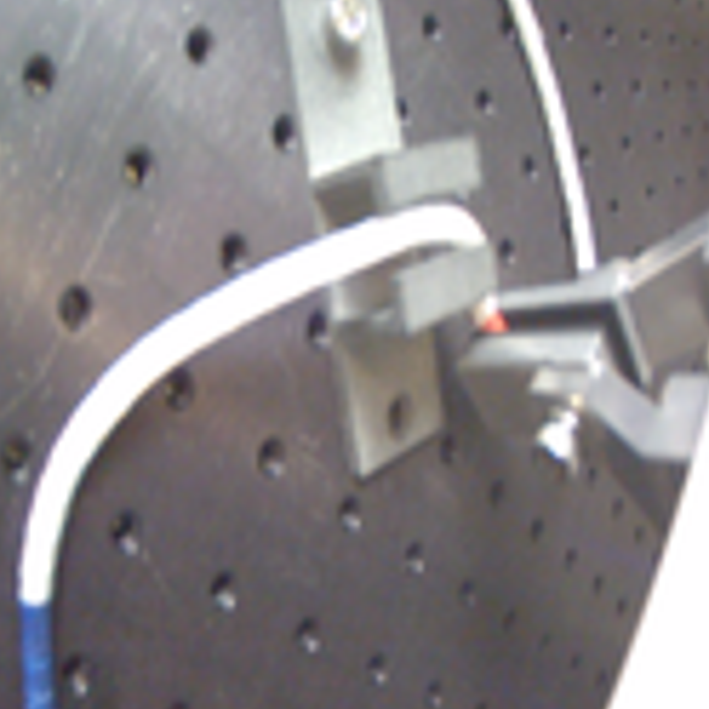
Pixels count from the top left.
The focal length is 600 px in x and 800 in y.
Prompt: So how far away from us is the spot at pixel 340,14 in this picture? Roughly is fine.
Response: 5 inches

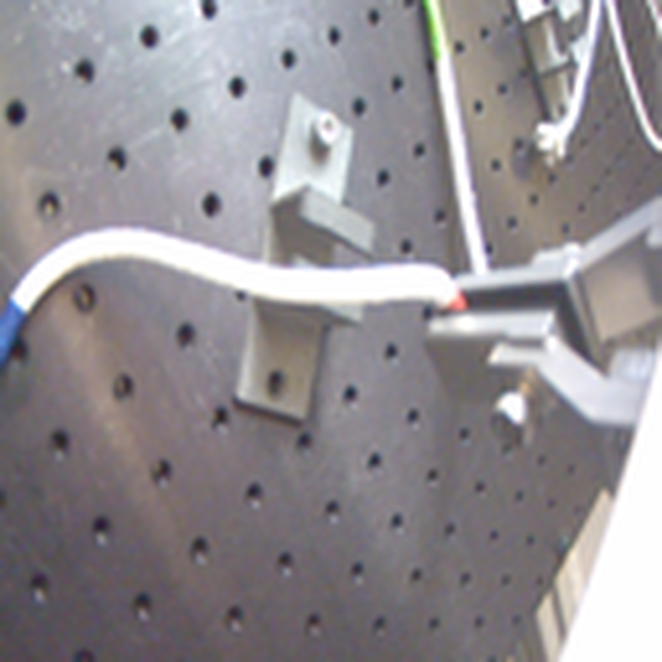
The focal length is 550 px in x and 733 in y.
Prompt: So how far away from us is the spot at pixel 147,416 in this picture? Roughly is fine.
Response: 7 inches

